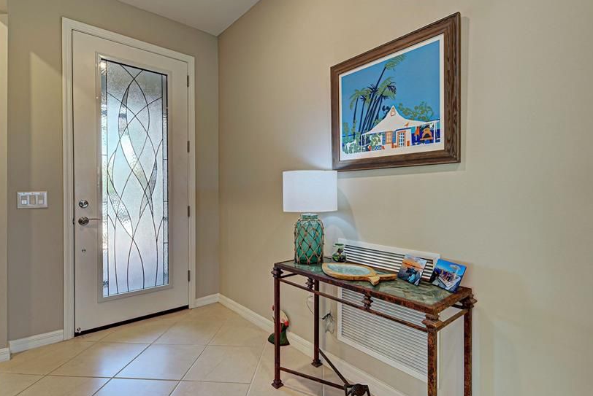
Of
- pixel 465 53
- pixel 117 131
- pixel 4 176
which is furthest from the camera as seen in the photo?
pixel 117 131

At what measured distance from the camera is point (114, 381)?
192 centimetres

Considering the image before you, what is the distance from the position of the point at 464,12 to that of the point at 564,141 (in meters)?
0.71

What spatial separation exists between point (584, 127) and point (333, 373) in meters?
1.80

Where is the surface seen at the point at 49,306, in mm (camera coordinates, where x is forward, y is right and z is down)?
(2395, -1854, 816)

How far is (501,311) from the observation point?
1.31 m

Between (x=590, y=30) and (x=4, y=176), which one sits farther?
(x=4, y=176)

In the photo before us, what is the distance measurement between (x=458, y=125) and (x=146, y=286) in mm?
2740

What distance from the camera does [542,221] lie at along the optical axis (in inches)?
47.1

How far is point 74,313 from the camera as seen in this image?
2500 mm

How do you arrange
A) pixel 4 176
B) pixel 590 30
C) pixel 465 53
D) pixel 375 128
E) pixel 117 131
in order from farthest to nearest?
pixel 117 131, pixel 4 176, pixel 375 128, pixel 465 53, pixel 590 30

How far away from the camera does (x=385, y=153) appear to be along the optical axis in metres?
1.70

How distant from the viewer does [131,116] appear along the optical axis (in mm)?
2726

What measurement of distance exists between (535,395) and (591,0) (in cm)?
145

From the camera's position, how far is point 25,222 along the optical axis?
7.54 ft

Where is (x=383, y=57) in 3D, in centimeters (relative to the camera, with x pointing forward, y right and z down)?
(170, 47, -76)

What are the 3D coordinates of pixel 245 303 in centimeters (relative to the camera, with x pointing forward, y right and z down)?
(289, -47, 95)

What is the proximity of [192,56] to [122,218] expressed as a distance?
5.48 ft

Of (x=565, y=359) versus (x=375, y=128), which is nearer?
(x=565, y=359)

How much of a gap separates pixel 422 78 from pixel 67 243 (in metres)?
2.72

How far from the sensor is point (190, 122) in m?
3.06

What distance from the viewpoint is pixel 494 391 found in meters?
1.33

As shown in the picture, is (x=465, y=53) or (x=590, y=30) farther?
(x=465, y=53)
